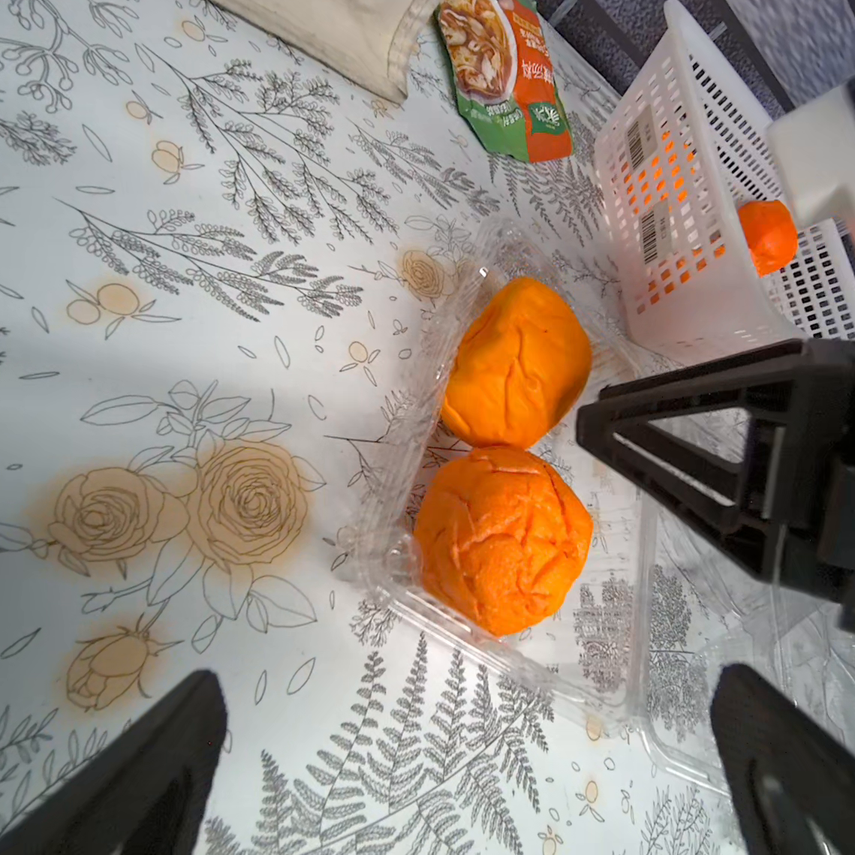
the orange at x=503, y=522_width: 6.2 centimetres
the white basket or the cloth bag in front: the cloth bag
